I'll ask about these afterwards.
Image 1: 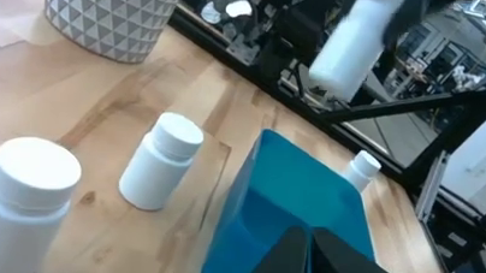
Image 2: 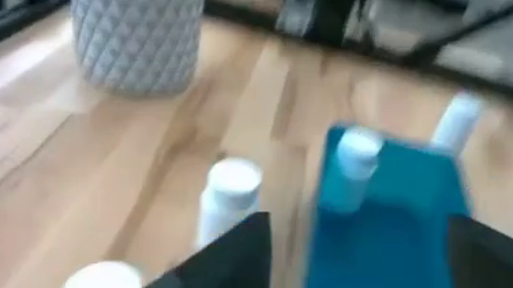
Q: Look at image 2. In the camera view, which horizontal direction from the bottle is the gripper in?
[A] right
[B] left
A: [B]
